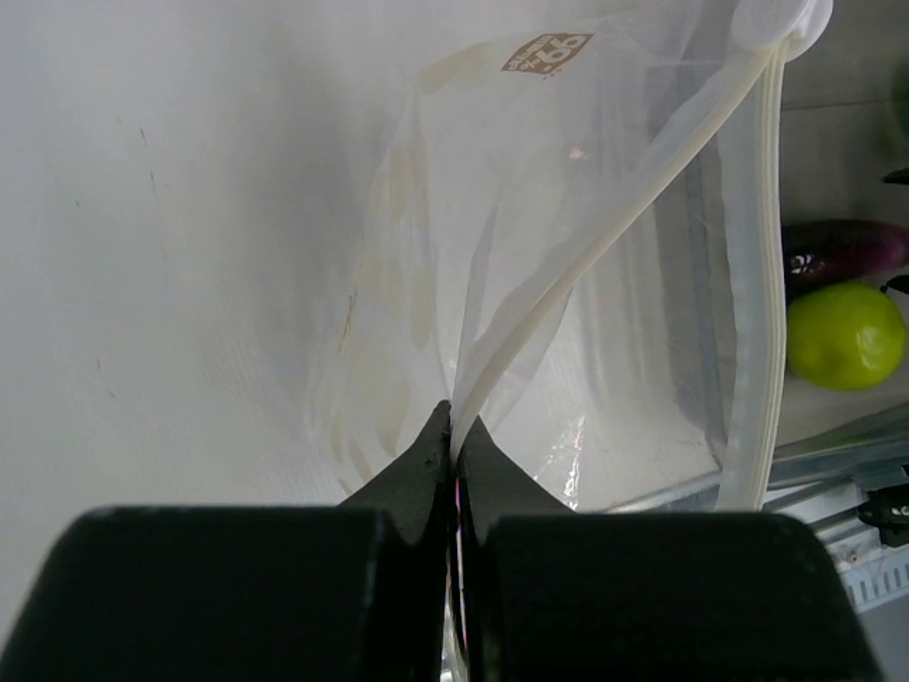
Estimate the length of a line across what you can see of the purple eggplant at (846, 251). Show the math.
True span ≈ 4.0 cm
Edge pixels: (842, 221), (850, 279)
Span in pixels = sqrt((850 - 842)^2 + (279 - 221)^2) = 59 px
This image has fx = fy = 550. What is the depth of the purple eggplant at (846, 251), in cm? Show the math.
Depth = focal length * true span / span in pixels = 550 * 4.0 / 59 = 37.3 cm
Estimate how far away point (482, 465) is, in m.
0.098
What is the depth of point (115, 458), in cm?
33.4
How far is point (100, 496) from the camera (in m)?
0.334
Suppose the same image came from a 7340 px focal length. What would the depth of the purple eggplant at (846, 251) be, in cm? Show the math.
Depth = focal length * true span / span in pixels = 7340 * 4.0 / 59 = 497.6 cm
